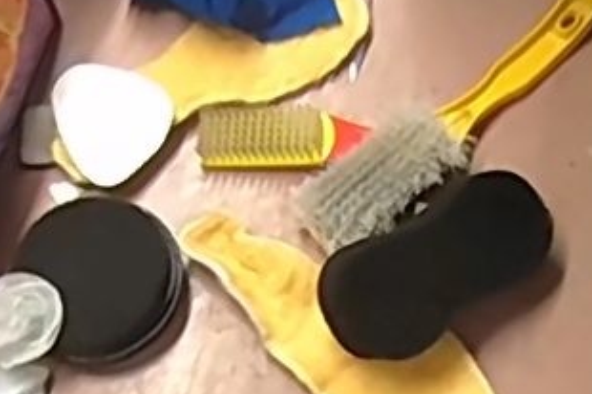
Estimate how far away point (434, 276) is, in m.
0.590
